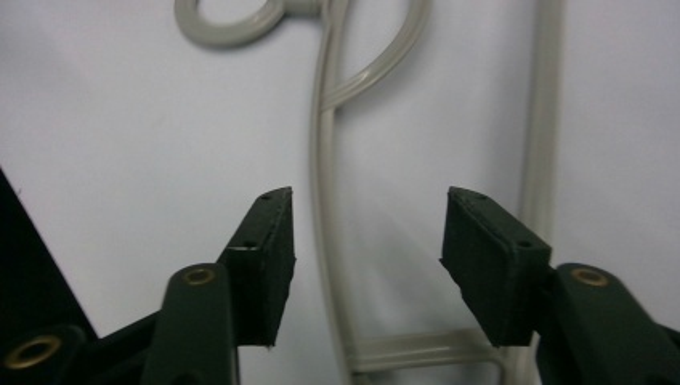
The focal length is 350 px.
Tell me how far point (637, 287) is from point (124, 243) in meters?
0.21

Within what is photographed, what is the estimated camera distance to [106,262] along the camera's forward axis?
0.15m

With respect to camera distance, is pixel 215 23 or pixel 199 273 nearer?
pixel 199 273

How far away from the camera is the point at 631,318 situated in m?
0.06

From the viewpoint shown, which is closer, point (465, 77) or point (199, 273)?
point (199, 273)

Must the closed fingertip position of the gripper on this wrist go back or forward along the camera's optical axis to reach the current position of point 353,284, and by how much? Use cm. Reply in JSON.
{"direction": "forward", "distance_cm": 2.8}

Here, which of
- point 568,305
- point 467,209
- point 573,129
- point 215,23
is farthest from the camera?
point 215,23

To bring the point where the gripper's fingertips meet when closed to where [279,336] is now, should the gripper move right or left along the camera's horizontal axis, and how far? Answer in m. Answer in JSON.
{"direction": "left", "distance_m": 0.032}

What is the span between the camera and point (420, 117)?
6.36 inches

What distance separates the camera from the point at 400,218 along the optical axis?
14.7 centimetres

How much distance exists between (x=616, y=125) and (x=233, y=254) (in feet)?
0.57

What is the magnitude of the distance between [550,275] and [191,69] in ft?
0.59

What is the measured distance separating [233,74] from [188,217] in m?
0.07

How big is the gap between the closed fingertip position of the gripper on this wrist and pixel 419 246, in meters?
0.04

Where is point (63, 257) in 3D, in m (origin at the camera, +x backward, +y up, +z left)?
(-0.152, -0.029, 0.121)

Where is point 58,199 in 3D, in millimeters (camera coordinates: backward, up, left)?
(-161, -4, 131)

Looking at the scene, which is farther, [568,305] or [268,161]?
[268,161]

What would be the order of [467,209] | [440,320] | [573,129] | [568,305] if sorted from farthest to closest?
[573,129] > [440,320] > [467,209] > [568,305]

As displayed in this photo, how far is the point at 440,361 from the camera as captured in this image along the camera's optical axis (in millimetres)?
121

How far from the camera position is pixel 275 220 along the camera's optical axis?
8.1 cm

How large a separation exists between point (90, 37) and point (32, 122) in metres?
0.06

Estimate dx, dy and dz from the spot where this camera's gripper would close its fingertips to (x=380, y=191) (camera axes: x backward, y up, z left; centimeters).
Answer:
(-3.9, 0.7, -0.9)

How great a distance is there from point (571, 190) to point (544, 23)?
0.09m

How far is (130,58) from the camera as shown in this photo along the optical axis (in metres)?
0.18

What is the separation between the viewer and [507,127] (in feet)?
0.52

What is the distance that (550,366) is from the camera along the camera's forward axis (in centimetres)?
6.6

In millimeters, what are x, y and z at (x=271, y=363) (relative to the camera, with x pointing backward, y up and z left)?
(-133, -66, 26)
